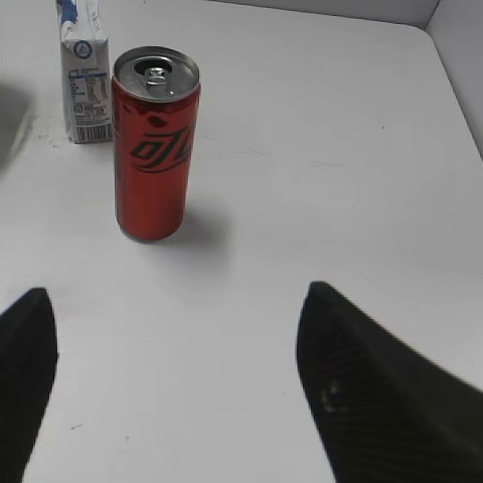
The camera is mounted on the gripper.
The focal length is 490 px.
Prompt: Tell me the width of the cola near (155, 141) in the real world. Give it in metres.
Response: I'd put it at 0.050 m.

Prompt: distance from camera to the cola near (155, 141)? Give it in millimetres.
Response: Depth: 299 mm.

